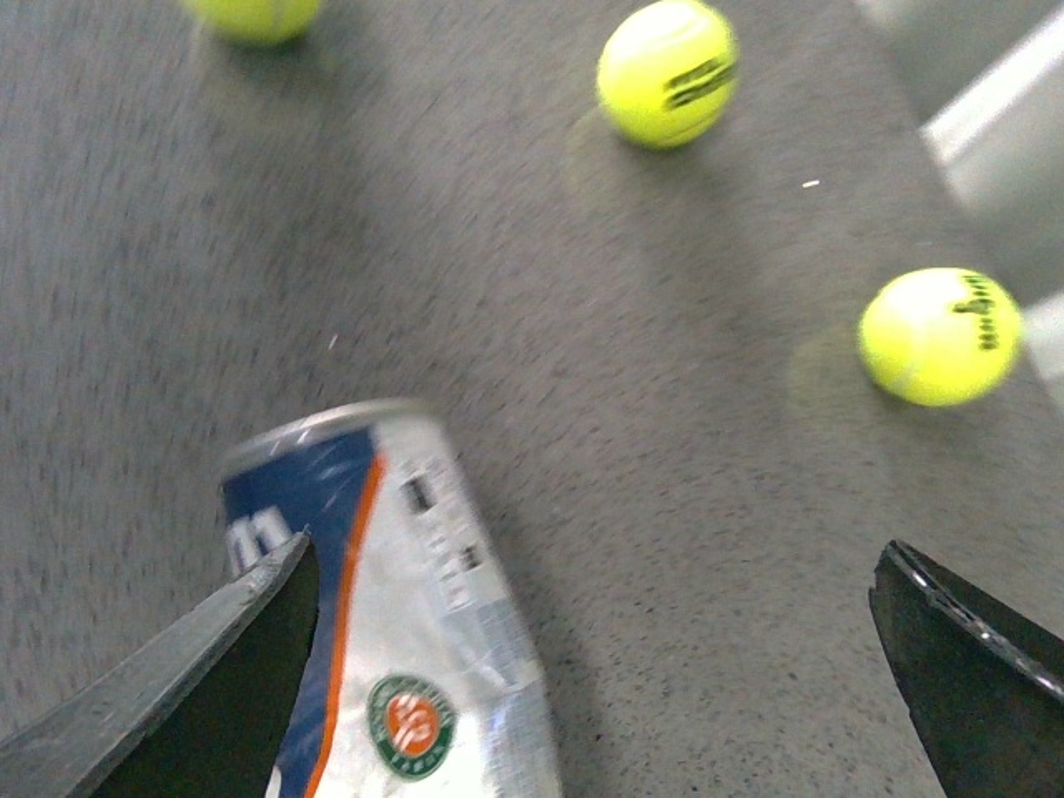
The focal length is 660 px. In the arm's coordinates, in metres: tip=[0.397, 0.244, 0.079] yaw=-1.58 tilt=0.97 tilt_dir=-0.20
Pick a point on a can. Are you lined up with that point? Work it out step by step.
Can: pixel (423, 690)
Spot straight below the gripper: (460, 624)
Offset right in the picture ≈ -0.010 m
Offset up in the picture ≈ -0.018 m
Picture right, in the arm's axes = (cos(yaw), sin(yaw)) = (cos(-1.58), sin(-1.58)) = (-0.009, -1.000)
Picture up, in the arm's axes = (-sin(yaw), cos(yaw)) = (1.000, -0.009)
Move = offset right × picture right + offset up × picture up = -0.010 × (-0.009, -1.000) + (-0.018) × (1.000, -0.009) = (-0.018, 0.010) m
New position = tip + move = (0.397, 0.244) + (-0.018, 0.010) = (0.379, 0.254) m
Length of the move = √((-0.018)² + 0.010²) = 0.021 m
Lined up (within 0.02 m)? 0.021 ≥ 0.02, so no
